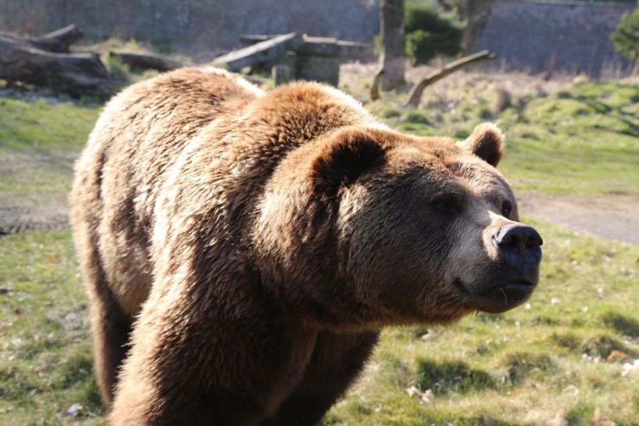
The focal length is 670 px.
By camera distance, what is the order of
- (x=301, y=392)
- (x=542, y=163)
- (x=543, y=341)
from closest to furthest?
(x=301, y=392) → (x=543, y=341) → (x=542, y=163)

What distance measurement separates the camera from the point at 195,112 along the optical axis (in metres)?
4.33

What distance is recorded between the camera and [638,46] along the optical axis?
88.2 ft

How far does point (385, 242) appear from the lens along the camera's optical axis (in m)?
3.18

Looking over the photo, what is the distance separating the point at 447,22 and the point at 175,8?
1216cm

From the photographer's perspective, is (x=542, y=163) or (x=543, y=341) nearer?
(x=543, y=341)

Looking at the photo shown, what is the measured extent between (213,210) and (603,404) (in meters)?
3.33

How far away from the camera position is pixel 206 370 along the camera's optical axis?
3230 mm

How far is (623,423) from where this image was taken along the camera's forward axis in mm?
4739

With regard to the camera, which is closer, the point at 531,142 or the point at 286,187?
the point at 286,187

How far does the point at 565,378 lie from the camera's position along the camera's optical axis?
5442mm

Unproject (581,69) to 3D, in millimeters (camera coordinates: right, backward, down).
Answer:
(13718, -34882, -7471)

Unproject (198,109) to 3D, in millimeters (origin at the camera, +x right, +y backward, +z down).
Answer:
(-785, -4352, -670)

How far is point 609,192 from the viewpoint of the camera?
43.3ft

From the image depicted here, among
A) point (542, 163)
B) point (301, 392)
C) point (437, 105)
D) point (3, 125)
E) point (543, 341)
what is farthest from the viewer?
point (437, 105)

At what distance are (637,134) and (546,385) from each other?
15131mm

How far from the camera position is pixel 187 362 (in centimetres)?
326

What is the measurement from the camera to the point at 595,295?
7.39 meters

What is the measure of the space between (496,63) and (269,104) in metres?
33.0

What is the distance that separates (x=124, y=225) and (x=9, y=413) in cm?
157

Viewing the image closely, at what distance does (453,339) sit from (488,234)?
335 cm

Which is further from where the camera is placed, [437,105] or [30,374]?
[437,105]

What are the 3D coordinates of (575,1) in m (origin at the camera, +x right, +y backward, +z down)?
(14.63, -38.23, -12.09)
